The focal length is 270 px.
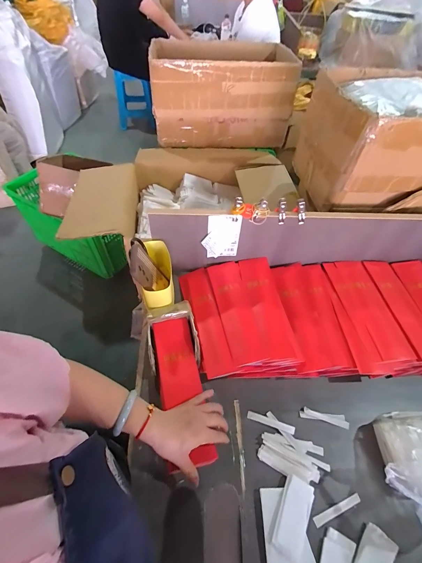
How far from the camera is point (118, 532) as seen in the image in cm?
26.3

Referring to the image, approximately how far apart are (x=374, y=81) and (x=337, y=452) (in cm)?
89.8

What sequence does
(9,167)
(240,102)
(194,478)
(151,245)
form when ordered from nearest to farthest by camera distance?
1. (194,478)
2. (151,245)
3. (240,102)
4. (9,167)

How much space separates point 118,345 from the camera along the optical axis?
1.289 metres

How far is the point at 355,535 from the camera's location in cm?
43.8

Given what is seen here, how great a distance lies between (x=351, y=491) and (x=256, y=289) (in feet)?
1.360

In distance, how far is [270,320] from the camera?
0.598 meters

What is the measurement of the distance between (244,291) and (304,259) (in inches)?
8.36

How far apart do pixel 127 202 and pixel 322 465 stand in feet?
2.681

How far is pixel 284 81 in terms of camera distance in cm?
93.1

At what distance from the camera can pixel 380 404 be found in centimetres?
57.3

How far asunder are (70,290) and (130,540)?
130.5cm

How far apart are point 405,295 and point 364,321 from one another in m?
0.153

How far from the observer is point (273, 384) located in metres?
0.575

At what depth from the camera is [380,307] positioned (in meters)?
0.647

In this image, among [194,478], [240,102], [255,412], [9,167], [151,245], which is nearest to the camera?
[194,478]

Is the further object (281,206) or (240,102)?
(240,102)

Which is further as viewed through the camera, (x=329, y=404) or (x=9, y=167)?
(x=9, y=167)

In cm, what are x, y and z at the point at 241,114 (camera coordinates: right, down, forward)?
(11.6, -62.7, 100.4)

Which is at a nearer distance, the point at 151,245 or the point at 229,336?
the point at 229,336

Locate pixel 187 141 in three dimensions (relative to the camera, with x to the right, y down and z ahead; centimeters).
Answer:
(-9.5, -55.9, 106.9)

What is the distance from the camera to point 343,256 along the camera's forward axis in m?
0.723

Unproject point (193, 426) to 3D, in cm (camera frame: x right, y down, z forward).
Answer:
(-2.8, 23.9, 44.2)
